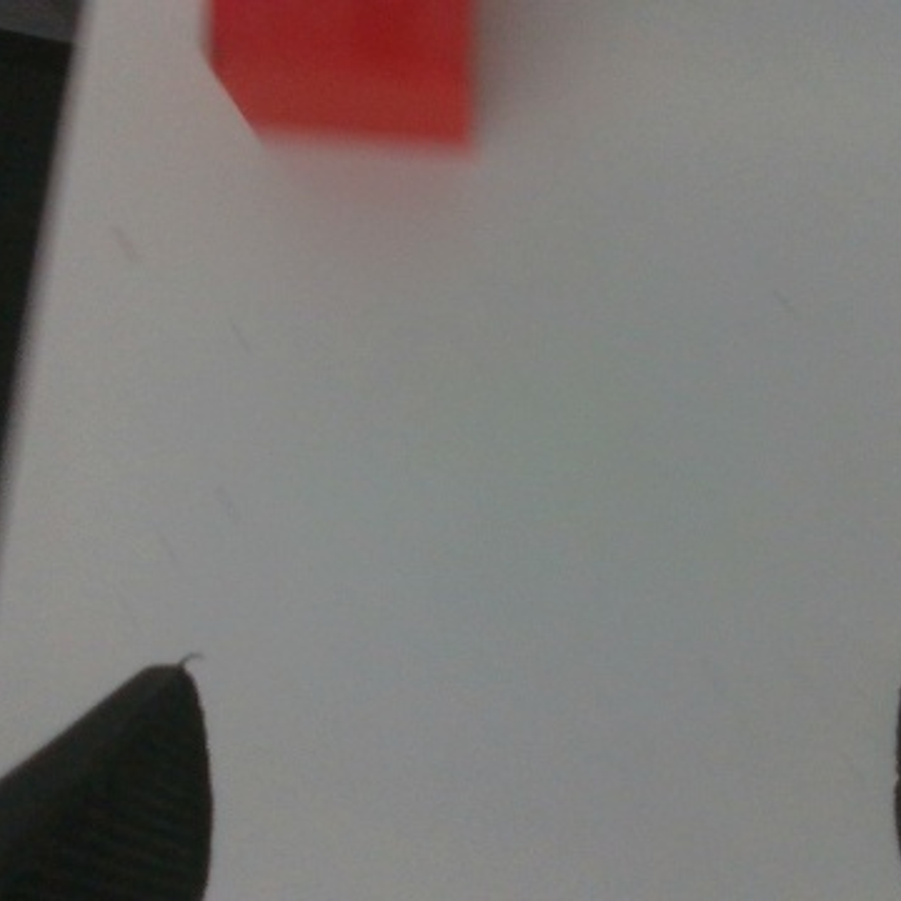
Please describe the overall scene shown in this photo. The photo shows a plain, pale surface with a few faint marks, seen from close above. A blurry red block is partly visible at the top edge, and dark gripper fingertips appear at the lower left and right edges. A dark area lies beyond the surface along the left side.
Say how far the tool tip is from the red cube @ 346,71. Approx. 16 centimetres
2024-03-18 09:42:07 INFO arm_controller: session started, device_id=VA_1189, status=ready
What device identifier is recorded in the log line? The recorded device identifier is VA_1189.
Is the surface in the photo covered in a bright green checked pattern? No, it is plain pale grey or white.
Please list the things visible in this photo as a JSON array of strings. ["red block", "pale grey or white surface", "dark gripper fingertips"]
